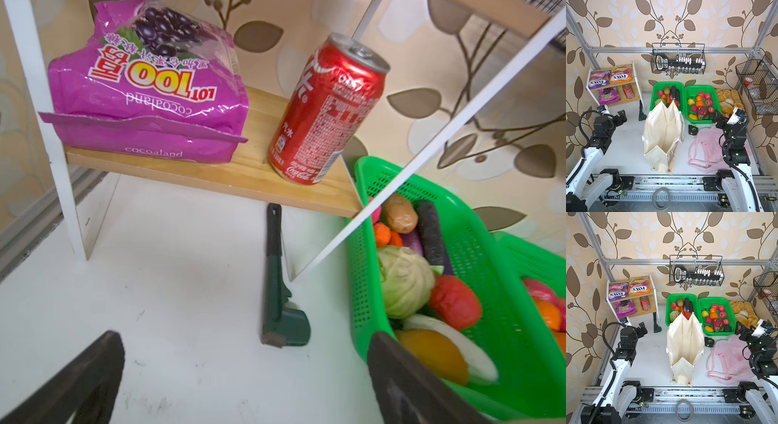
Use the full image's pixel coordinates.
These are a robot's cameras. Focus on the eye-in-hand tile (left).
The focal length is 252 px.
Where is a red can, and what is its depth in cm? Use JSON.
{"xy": [327, 106], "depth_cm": 19.6}
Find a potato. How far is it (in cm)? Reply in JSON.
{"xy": [402, 213], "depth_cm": 46.2}
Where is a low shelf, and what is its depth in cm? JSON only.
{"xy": [199, 173], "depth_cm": 22.8}
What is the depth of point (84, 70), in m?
0.157
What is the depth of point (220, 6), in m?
0.407
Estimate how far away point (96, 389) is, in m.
0.078
